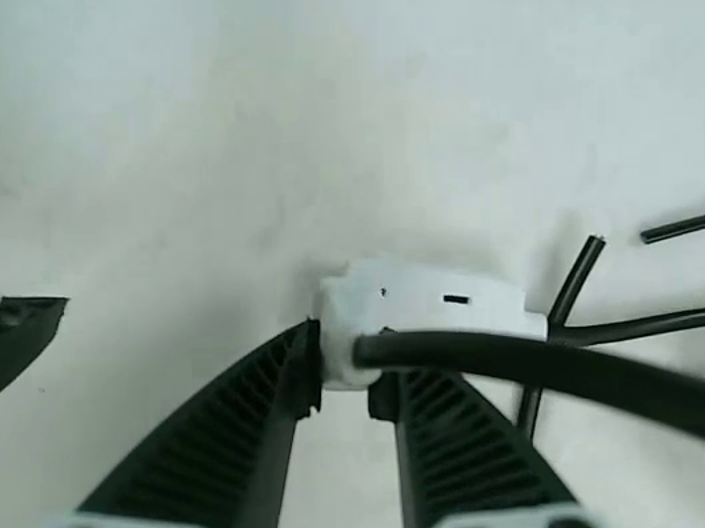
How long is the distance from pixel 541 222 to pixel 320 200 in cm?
6.6

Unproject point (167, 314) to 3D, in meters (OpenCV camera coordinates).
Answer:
(-0.054, 0.015, 0.179)

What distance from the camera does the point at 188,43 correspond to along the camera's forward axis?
193mm

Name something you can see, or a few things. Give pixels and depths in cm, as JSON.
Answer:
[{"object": "white plug", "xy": [429, 312], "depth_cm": 14.6}]

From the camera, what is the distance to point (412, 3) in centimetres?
19.1

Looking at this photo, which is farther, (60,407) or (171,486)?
(60,407)

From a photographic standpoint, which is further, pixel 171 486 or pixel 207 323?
pixel 207 323

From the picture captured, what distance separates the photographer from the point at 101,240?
18.4 centimetres

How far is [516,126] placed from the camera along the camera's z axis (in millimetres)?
182

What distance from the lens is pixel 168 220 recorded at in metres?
0.184

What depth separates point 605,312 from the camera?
17.0cm

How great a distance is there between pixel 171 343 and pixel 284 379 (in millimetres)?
70

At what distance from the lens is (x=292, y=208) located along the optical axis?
18.2 cm

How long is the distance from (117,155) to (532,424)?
0.146 m

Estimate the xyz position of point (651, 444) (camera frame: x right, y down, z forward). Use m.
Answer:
(0.083, 0.050, 0.164)

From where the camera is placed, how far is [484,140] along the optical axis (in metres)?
0.182
